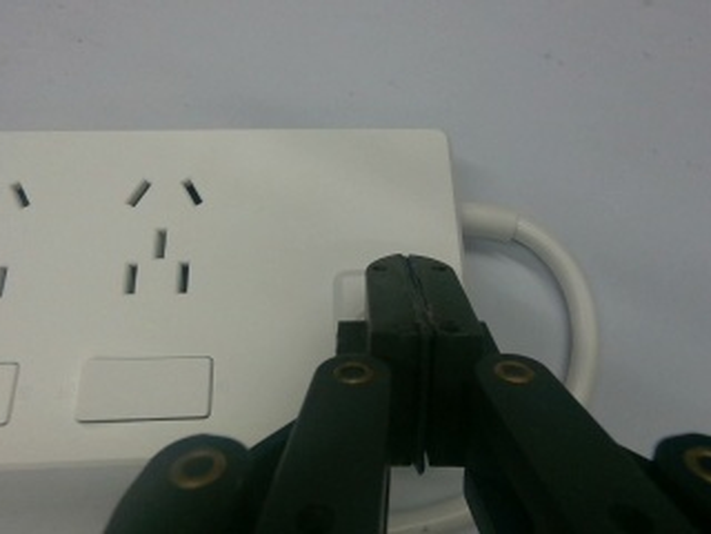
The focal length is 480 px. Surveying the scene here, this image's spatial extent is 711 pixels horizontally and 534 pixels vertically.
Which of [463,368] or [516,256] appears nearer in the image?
[463,368]

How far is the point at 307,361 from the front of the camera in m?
0.12

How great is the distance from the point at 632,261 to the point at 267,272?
116 mm

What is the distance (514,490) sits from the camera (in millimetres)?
60

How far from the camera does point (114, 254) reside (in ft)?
0.40

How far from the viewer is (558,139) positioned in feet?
0.55

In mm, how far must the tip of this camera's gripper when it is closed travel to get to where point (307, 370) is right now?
29

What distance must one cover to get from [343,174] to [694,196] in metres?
0.12

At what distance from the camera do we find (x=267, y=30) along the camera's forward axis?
0.18 meters

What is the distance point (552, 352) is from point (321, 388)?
0.323 ft

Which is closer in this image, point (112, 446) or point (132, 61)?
point (112, 446)

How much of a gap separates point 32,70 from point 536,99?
17.9 centimetres

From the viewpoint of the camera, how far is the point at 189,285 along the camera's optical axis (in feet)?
0.40

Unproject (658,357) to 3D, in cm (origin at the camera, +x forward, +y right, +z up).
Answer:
(14.4, 9.2, -2.7)

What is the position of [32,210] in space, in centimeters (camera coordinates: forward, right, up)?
(12.5, -8.4, 1.5)

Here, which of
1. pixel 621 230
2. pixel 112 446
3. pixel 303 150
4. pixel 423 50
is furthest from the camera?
pixel 423 50

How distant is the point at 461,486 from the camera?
126 mm

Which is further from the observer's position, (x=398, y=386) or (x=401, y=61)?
(x=401, y=61)

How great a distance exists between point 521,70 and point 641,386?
0.381 ft

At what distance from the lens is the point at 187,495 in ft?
0.18

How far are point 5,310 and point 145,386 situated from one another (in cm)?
4.0

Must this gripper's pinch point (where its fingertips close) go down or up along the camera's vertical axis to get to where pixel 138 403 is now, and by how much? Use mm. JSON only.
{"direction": "down", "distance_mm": 25}

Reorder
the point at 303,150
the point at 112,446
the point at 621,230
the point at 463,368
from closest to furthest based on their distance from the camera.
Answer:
the point at 463,368 < the point at 112,446 < the point at 303,150 < the point at 621,230

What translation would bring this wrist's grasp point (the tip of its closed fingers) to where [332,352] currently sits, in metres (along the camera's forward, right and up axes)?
(0.004, -0.016, -0.014)

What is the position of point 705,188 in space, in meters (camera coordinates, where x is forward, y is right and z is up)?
(0.163, 0.121, 0.027)

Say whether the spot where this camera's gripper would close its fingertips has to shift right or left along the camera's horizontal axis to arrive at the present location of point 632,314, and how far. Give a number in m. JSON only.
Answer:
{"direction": "right", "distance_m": 0.075}

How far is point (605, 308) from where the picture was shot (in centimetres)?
14.9
